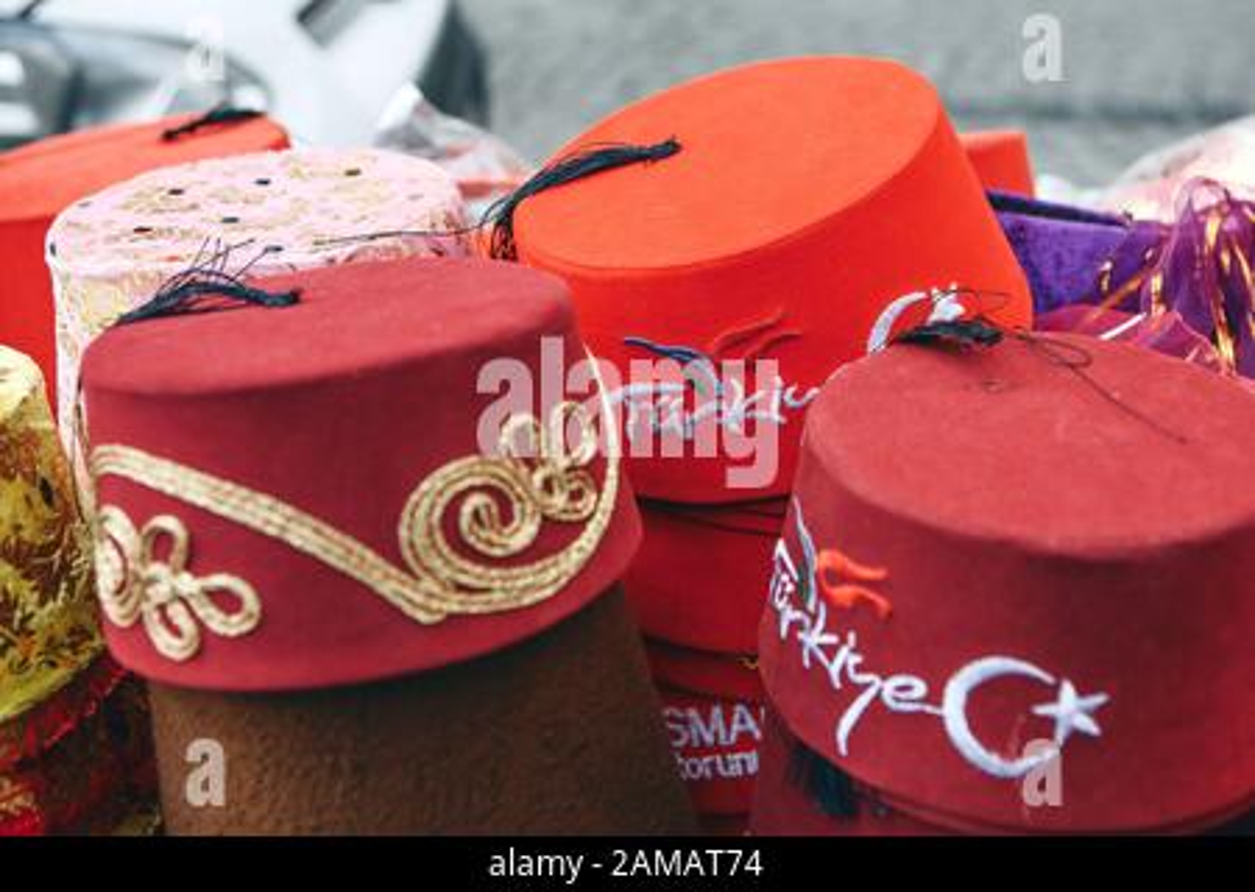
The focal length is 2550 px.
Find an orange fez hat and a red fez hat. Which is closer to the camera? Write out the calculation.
Orange fez hat: at (765, 246), depth ≈ 95.0 cm
Red fez hat: at (347, 478), depth ≈ 78.9 cm
Depths: 78.9 < 95.0
Answer: red fez hat
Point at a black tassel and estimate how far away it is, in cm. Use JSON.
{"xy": [567, 177], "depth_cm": 106.8}
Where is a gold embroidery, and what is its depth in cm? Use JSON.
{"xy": [422, 536], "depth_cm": 79.7}
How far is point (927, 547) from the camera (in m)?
0.783
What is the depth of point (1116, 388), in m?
0.858
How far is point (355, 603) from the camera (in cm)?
79.4
